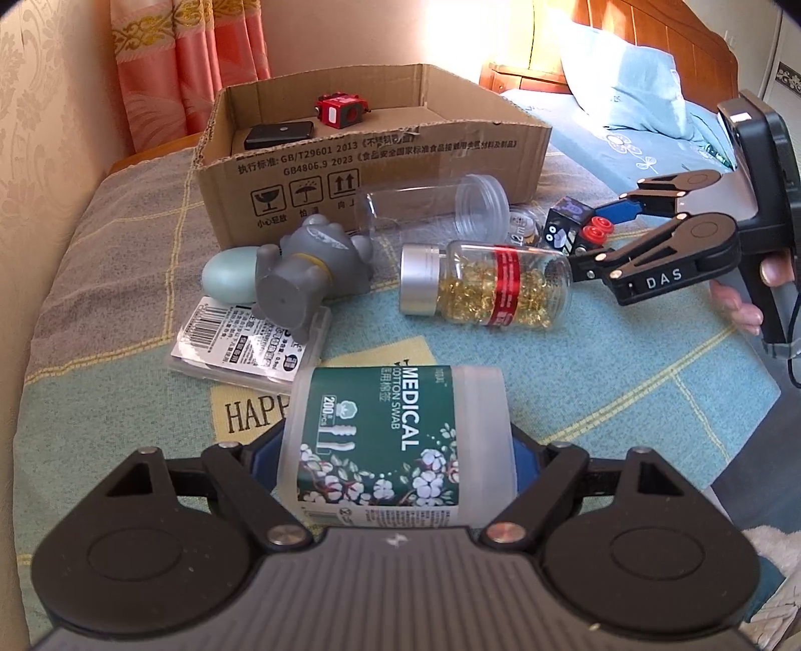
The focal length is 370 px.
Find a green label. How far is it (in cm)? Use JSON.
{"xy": [396, 446], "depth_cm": 11.9}
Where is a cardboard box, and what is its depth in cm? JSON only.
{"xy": [371, 155], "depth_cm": 21.1}
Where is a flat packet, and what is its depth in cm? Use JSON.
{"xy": [251, 346], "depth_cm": 18.6}
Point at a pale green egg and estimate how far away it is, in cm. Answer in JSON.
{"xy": [228, 276], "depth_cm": 18.9}
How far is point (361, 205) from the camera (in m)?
0.22
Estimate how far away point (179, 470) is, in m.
0.08
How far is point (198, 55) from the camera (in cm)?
36.9
